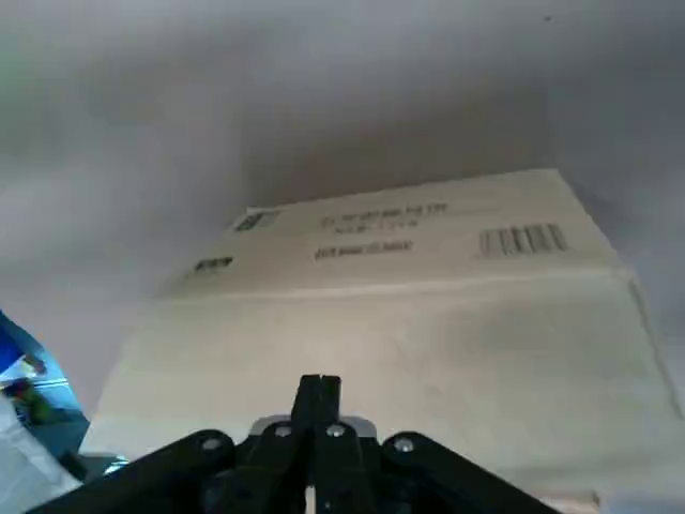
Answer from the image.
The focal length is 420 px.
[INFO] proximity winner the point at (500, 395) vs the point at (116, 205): The point at (500, 395)
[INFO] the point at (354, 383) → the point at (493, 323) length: 8.8 centimeters
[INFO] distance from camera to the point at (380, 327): 25.9 centimeters
